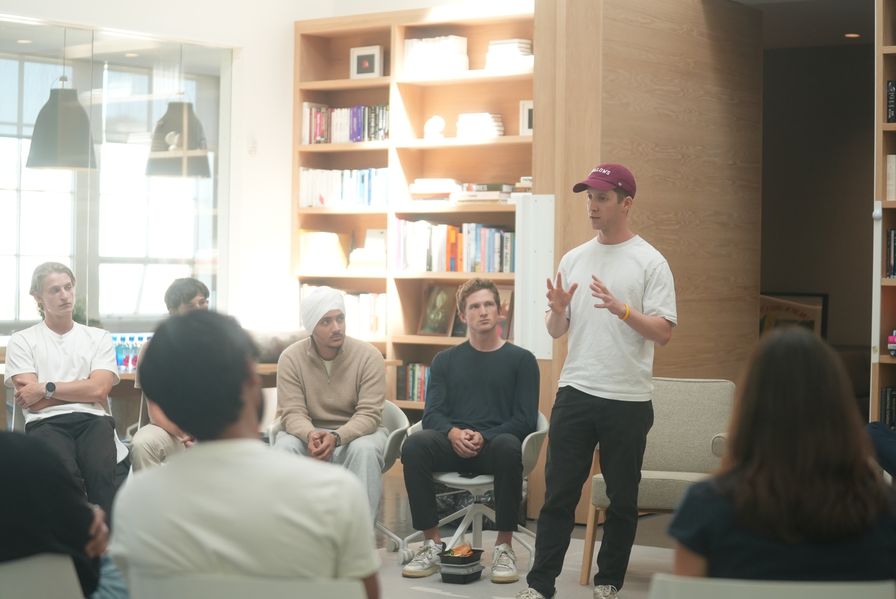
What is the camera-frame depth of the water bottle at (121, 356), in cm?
1006.0
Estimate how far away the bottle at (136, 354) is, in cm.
1014.0
